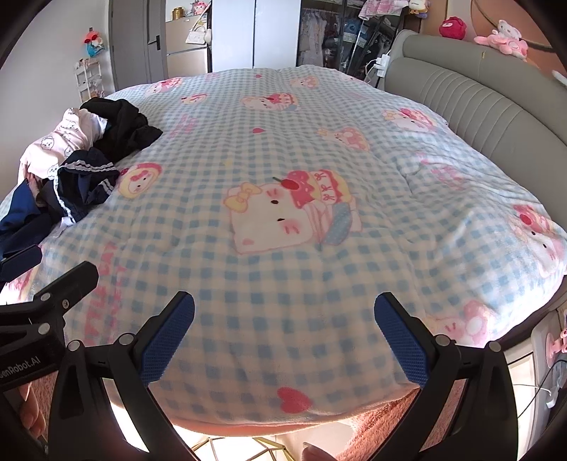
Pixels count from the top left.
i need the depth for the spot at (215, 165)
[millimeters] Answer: approx. 410 mm
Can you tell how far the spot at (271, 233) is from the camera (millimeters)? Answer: approx. 295 mm
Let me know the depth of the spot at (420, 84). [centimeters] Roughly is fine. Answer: approx. 75 cm
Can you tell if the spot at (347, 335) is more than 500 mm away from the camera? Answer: no
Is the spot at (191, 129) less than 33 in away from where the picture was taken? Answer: yes
